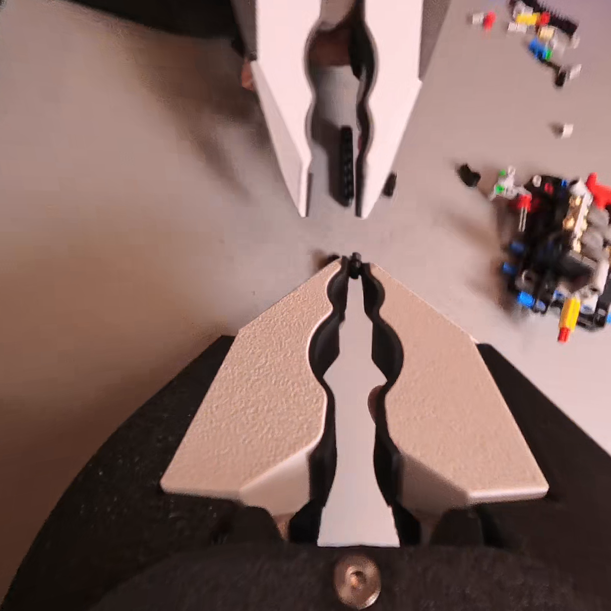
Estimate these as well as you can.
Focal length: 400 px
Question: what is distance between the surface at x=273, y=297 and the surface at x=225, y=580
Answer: 6.2 inches.

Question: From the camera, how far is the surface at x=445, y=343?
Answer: 3.6 inches.

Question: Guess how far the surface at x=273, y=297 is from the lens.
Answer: 8.1 inches.

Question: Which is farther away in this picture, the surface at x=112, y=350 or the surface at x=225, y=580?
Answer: The surface at x=112, y=350.

